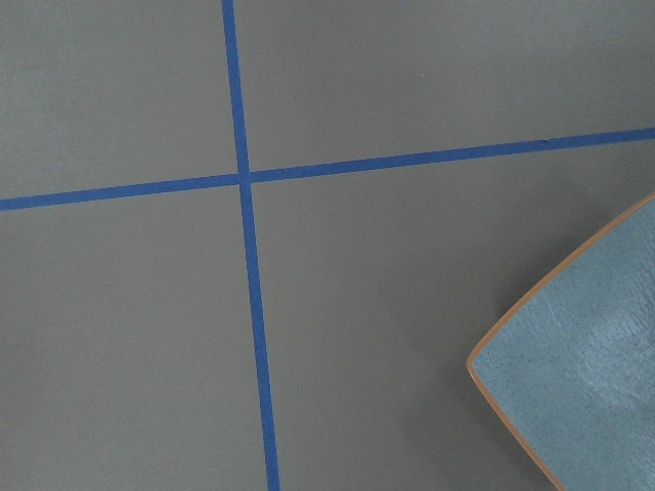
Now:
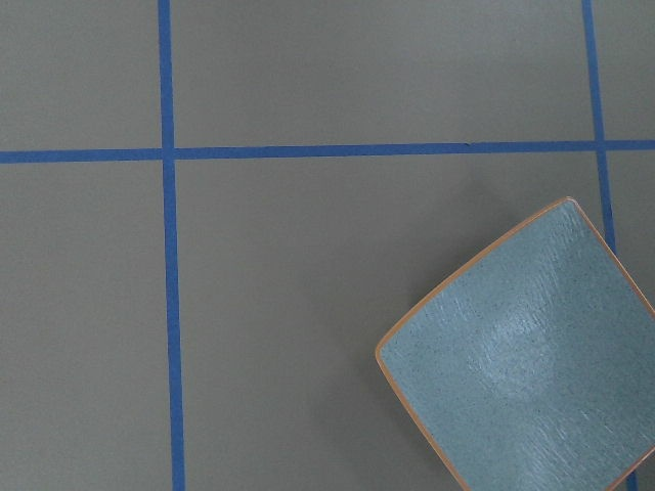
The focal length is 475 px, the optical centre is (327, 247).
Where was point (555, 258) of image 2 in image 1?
[654, 254]
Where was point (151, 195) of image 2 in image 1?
[231, 219]
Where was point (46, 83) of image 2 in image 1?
[128, 121]
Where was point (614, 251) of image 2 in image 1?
out of view
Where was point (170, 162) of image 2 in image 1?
[246, 186]
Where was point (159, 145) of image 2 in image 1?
[235, 171]
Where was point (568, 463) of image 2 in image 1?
out of view
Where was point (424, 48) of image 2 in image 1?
[490, 47]
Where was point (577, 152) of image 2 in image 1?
out of view
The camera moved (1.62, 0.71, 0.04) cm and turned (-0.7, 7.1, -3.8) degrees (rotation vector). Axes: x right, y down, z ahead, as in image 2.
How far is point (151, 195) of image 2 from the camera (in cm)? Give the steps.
Match in image 1: (231, 219)
Lens distortion: small
Corrected for the turn = (231, 219) rotated by (0.7, -7.1, 3.8) degrees = (170, 204)
Disparity in x = 170 - 151 = 19 px
Pixels from centre = 170 - 327 = -157 px
Depth = (focal length * move right - pixels from centre * move ahead) / disparity = (475 * 1.62 - (-157) * 0.04) / 19 = (769.5 - (-6.28)) / 19 = 775.78 / 19 = 40.8 cm
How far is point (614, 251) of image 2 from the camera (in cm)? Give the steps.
Match in image 1: out of view, so can't triangulate
Estimated depth ≈ 45.3 cm
